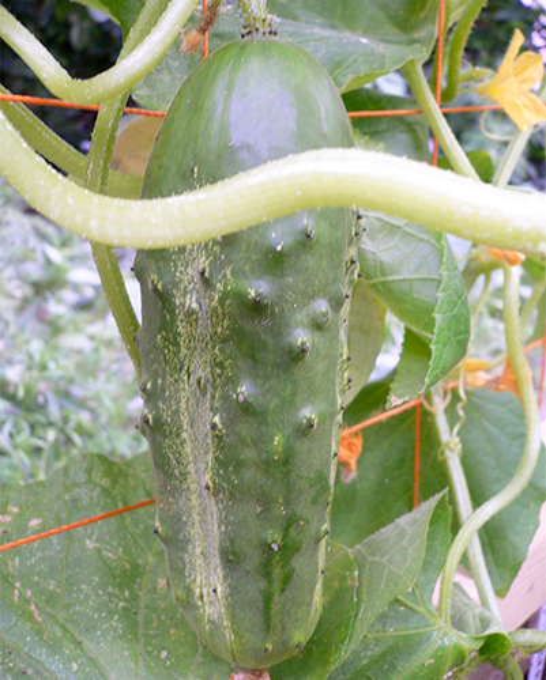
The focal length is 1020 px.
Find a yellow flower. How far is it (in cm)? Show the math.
Location: (518, 85)
Opposite edges: (516, 30), (522, 131)
Size in the image = √((522 − 516)² + (131 − 30)²) = 101 px
Actual size ≈ 3.5 cm
Distance from the camera = focal length × actual size / size in the image = 1020 × 3.5 / 101 = 35.3 cm
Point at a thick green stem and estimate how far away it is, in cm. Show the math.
Location: (528, 449)
Opposite edges: (447, 620), (515, 267)
Size in the image = √((515 − 447)² + (620 − 267)²) = 359 px
Actual size ≈ 12.8 cm
Distance from the camera = focal length × actual size / size in the image = 1020 × 12.8 / 359 = 36.4 cm
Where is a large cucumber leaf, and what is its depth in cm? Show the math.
Location: (417, 298)
Opposite edges: (395, 218), (440, 378)
Size in the image = √((440 − 395)² + (378 − 218)²) = 166 px
Actual size ≈ 5.3 cm
Distance from the camera = focal length × actual size / size in the image = 1020 × 5.3 / 166 = 32.6 cm
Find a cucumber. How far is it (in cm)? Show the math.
Location: (249, 359)
Opposite edges: (244, 664), (249, 44)
Size in the image = √((249 − 244)² + (664 − 44)²) = 620 px
Actual size ≈ 16.5 cm
Distance from the camera = focal length × actual size / size in the image = 1020 × 16.5 / 620 = 27.1 cm
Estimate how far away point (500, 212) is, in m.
0.23
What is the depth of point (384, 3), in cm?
35.3
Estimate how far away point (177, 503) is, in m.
0.29
